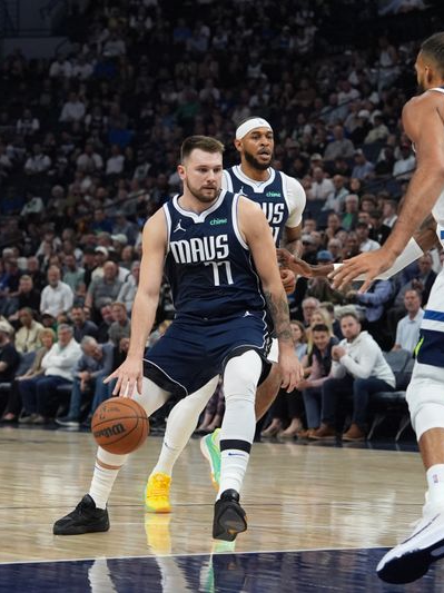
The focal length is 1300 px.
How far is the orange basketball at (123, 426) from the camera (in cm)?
647.1
